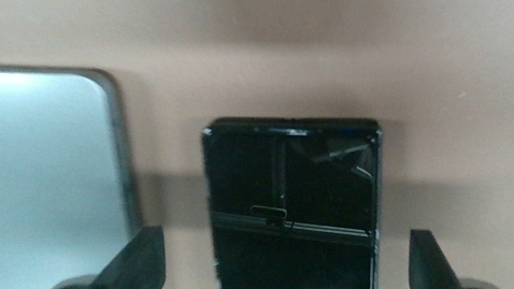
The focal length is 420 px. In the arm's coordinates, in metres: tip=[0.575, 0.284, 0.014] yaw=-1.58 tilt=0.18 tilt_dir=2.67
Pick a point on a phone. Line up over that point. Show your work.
Phone: pixel (294, 230)
Where the gripper would land: (293, 228)
Gap right in the picture ≈ 0.000 m
Gap up in the picture ≈ -0.001 m
Picture right, in the arm's axes = (cos(yaw), sin(yaw)) = (cos(-1.58), sin(-1.58)) = (-0.009, -1.000)
Picture up, in the arm's axes = (-sin(yaw), cos(yaw)) = (1.000, -0.009)
Move = gap right · picture right + gap up · picture up = 0.000 · (-0.009, -1.000) + (-0.001) · (1.000, -0.009) = (-0.001, 0.000) m
New position = tip + move = (0.575, 0.284) + (-0.001, 0.000) = (0.574, 0.284) m
Length of the move = √((-0.001)² + 0.000²) = 0.001 m
Lined up already (within 0.02 m)? 0.001 < 0.02, so yes
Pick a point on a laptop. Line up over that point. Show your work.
Laptop: pixel (42, 183)
Where the gripper would land: (293, 228)
Gap right in the picture ≈ -0.106 m
Gap up in the picture ≈ 0.017 m
Picture right, in the arm's axes = (cos(yaw), sin(yaw)) = (cos(-1.58), sin(-1.58)) = (-0.009, -1.000)
Picture up, in the arm's axes = (-sin(yaw), cos(yaw)) = (1.000, -0.009)
Move = gap right · picture right + gap up · picture up = -0.106 · (-0.009, -1.000) + 0.017 · (1.000, -0.009) = (0.018, 0.106) m
New position = tip + move = (0.575, 0.284) + (0.018, 0.106) = (0.593, 0.390) m
Length of the move = √(0.018² + 0.106²) = 0.108 m
Lined up already (within 0.02 m)? 0.108 ≥ 0.02, so no
